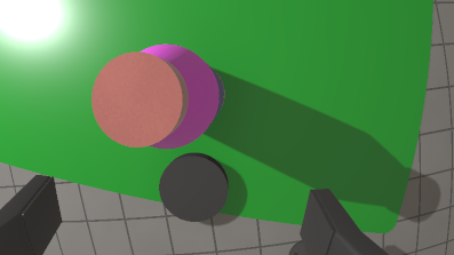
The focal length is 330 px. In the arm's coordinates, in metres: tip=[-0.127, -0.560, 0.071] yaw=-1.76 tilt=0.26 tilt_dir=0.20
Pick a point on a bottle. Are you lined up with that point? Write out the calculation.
Bottle: at (157, 97)
Spot straight below the gripper: (211, 140)
Gap right in the picture ≈ -0.008 m
Gap up in the picture ≈ 0.034 m
Picture right, in the arm's axes = (cos(yaw), sin(yaw)) = (cos(-1.76), sin(-1.76)) = (-0.188, -0.982)
Picture up, in the arm's axes = (-sin(yaw), cos(yaw)) = (0.982, -0.188)
Move = gap right * picture right + gap up * picture up = -0.008 * (-0.188, -0.982) + 0.034 * (0.982, -0.188) = (0.035, 0.001) m
Goal = tip + move = (-0.127, -0.560) + (0.035, 0.001) = (-0.092, -0.559) m
Distance to move = sqrt(0.035^2 + 0.001^2) = 0.035 m
Lined up (within 0.02 m)? 0.035 >= 0.02, so no
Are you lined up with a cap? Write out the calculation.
Cap: at (193, 186)
Spot straight below the gripper: (211, 140)
Gap right in the picture ≈ -0.010 m
Gap up in the picture ≈ -0.033 m
Picture right, in the arm's axes = (cos(yaw), sin(yaw)) = (cos(-1.76), sin(-1.76)) = (-0.188, -0.982)
Picture up, in the arm's axes = (-sin(yaw), cos(yaw)) = (0.982, -0.188)
Move = gap right * picture right + gap up * picture up = -0.010 * (-0.188, -0.982) + (-0.033) * (0.982, -0.188) = (-0.031, 0.016) m
Goal = tip + move = (-0.127, -0.560) + (-0.031, 0.016) = (-0.158, -0.544) m
Distance to move = sqrt((-0.031)^2 + 0.016^2) = 0.035 m
Lined up (within 0.02 m)? 0.035 >= 0.02, so no
